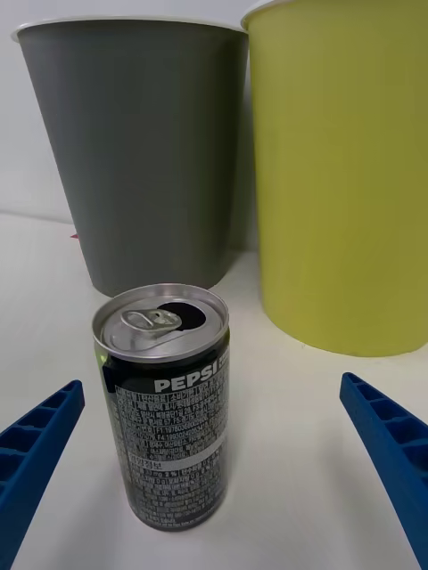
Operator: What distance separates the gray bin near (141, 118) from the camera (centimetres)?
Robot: approx. 26.0 cm
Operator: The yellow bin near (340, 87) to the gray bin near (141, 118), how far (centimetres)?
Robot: approx. 14.3 cm
